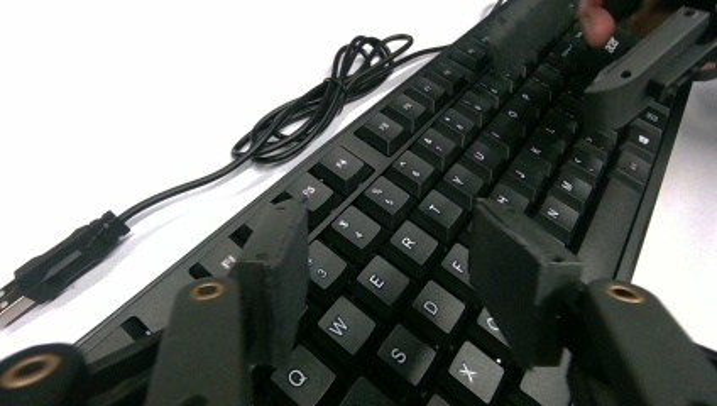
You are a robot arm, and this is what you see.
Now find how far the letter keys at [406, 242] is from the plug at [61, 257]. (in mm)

118 millimeters

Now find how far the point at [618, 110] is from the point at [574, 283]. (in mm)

89 millimeters

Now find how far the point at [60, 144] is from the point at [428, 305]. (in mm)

171 millimeters

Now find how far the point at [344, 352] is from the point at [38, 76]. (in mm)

205 millimeters

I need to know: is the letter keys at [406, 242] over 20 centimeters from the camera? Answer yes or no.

no

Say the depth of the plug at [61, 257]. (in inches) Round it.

5 inches

